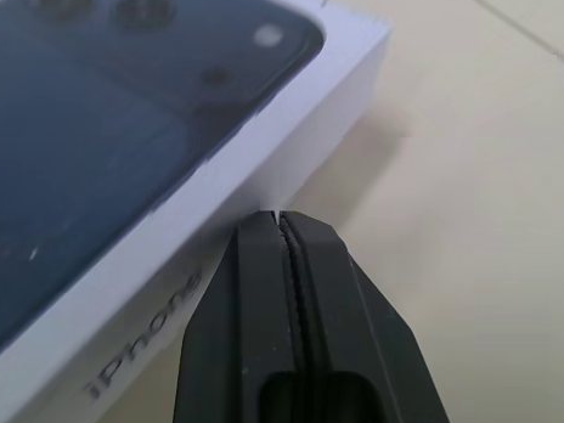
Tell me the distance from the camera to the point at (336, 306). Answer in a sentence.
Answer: The camera sees the point at (336, 306) at a depth of 2.6 inches.
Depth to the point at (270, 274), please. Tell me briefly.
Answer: The point at (270, 274) sits 2.8 inches from the camera.
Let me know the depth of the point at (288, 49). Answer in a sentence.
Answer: The point at (288, 49) has a depth from the camera of 4.3 inches.
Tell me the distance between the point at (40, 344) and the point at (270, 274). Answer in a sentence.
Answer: A string stretched from the point at (40, 344) to the point at (270, 274) would measure 1.4 inches.
